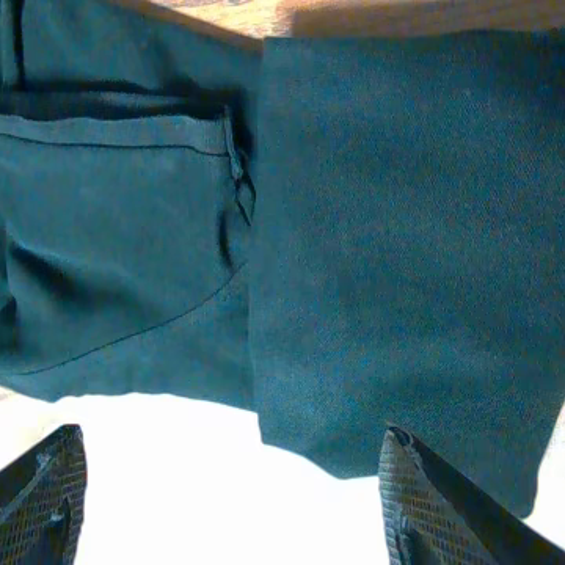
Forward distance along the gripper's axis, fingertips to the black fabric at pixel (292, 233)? 11.4 cm
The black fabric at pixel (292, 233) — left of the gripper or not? nope
